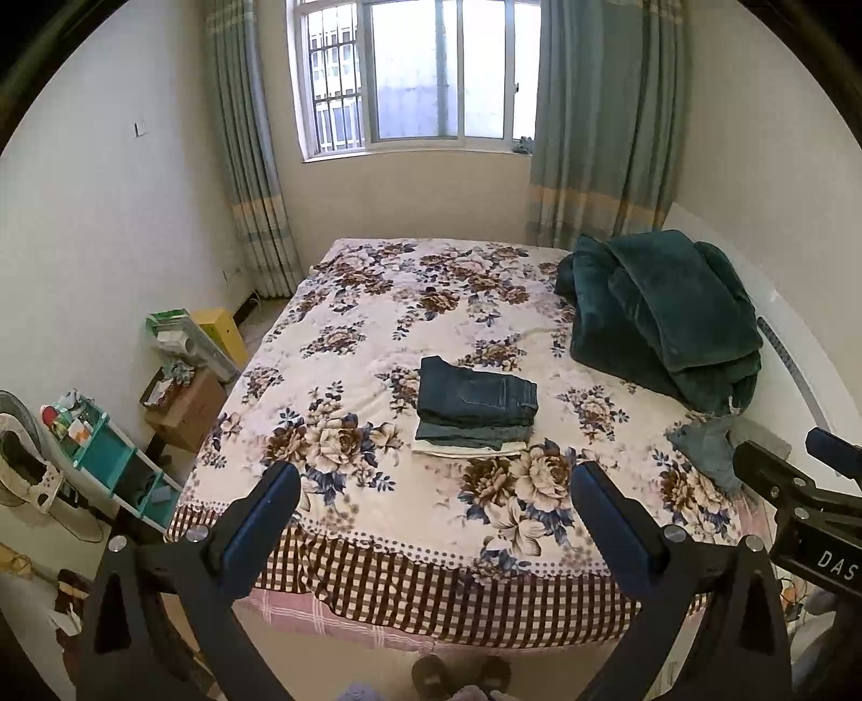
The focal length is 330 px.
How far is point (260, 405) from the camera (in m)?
1.004
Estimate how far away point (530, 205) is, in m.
1.758
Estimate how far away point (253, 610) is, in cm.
52.6
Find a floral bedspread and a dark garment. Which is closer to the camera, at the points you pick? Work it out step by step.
Floral bedspread: at (456, 551), depth ≈ 66.4 cm
Dark garment: at (462, 398), depth ≈ 86.0 cm
Depths: 66.4 < 86.0
Answer: floral bedspread
